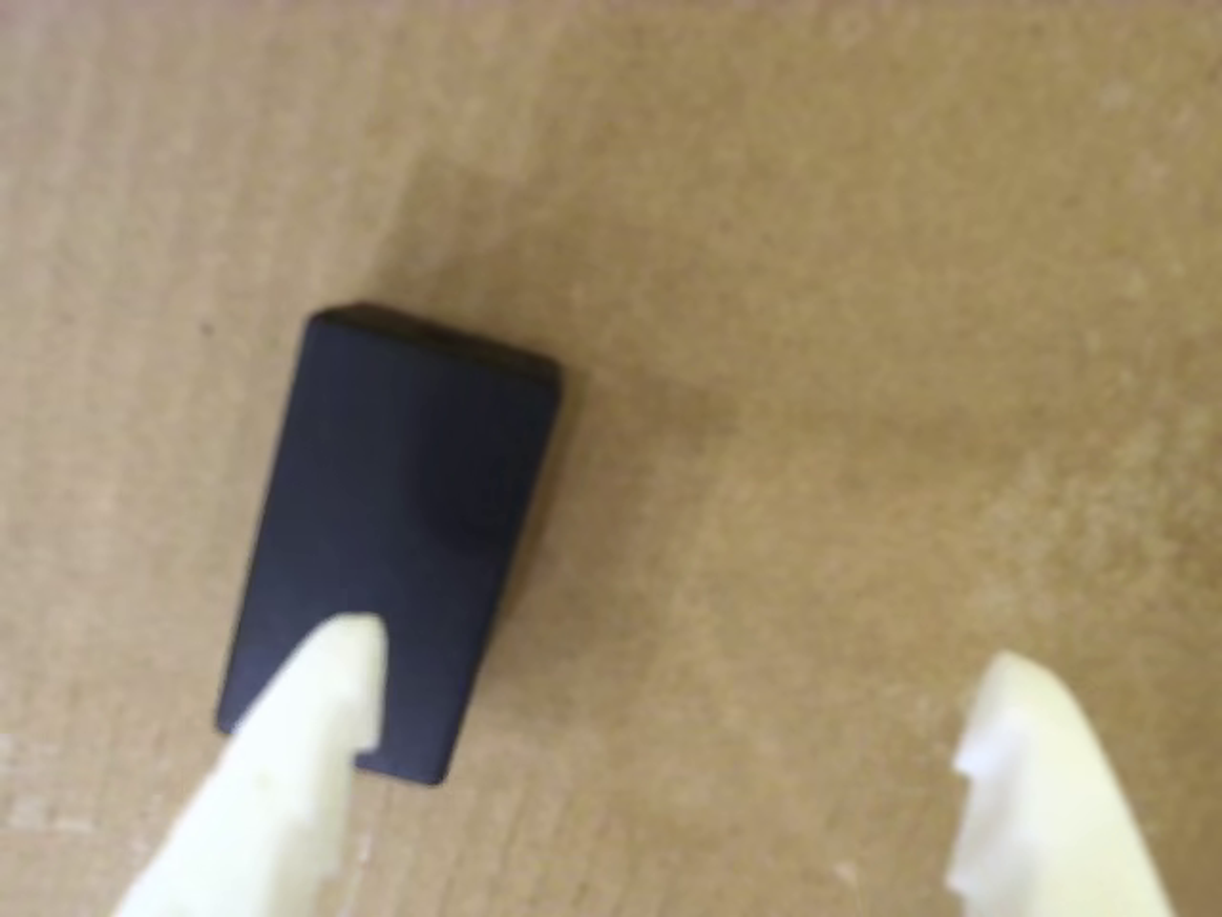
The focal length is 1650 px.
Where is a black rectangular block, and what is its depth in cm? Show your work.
Location: (417, 425)
Edges: (264, 509), (506, 573)
Span in the image = √((506 - 264)² + (573 - 509)²) = 250 px
True span ≈ 1.9 cm
Depth = focal length · true span / span in the image = 1650 · 1.9 / 250 = 12.5 cm
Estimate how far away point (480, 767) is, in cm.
15.2
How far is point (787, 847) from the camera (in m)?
0.157
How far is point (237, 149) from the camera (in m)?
0.135
